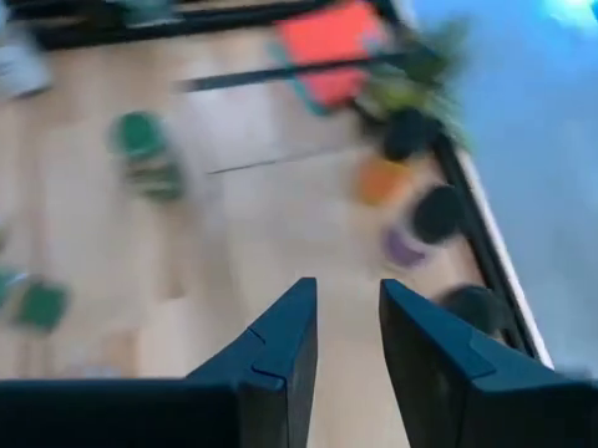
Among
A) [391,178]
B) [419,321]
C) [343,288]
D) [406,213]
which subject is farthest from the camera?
[343,288]

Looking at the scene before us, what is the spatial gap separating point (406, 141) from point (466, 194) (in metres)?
0.190

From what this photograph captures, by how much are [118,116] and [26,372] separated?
0.949ft

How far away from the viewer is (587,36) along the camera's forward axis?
1.684m

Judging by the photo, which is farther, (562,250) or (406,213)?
(562,250)

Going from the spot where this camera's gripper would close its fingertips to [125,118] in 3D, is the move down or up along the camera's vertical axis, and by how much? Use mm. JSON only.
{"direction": "up", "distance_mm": 112}

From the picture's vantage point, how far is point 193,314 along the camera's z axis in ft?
1.354

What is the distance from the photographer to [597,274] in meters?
1.299

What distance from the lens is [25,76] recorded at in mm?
459

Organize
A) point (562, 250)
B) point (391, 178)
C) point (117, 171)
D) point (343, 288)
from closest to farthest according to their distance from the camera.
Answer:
point (391, 178)
point (343, 288)
point (117, 171)
point (562, 250)

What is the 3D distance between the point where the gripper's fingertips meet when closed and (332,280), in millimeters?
284

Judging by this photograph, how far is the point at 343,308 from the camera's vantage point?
382mm

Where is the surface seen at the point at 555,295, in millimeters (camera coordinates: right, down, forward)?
(823, 230, 1262)

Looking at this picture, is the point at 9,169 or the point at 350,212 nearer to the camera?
the point at 350,212

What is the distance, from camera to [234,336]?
40.8 centimetres

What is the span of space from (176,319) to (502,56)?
1720mm

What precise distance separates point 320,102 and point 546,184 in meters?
1.250

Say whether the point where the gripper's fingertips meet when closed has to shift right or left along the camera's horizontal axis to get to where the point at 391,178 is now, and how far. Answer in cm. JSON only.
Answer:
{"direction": "right", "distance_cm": 6.8}

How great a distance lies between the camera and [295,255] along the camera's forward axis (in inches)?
15.59

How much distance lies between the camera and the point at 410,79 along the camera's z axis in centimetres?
43.5

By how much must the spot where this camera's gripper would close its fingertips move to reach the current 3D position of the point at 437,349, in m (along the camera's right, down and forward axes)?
(0.009, 0.002, -0.042)

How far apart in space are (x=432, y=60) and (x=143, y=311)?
1.294ft

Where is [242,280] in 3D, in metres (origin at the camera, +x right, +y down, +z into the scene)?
(-0.053, 0.054, 0.385)

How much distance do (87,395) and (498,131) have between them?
1.672 metres

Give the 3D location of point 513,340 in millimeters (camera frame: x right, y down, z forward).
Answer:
(225, 122, 413)

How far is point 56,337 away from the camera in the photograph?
0.396 meters

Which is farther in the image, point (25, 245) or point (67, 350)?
point (25, 245)
